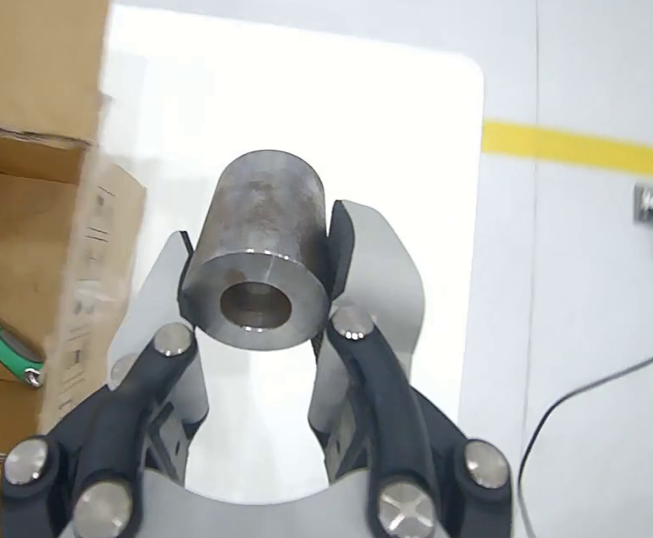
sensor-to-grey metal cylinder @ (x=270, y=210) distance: 100 millimeters
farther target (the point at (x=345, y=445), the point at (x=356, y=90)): the point at (x=356, y=90)
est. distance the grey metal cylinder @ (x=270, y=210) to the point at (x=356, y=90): 409 millimeters
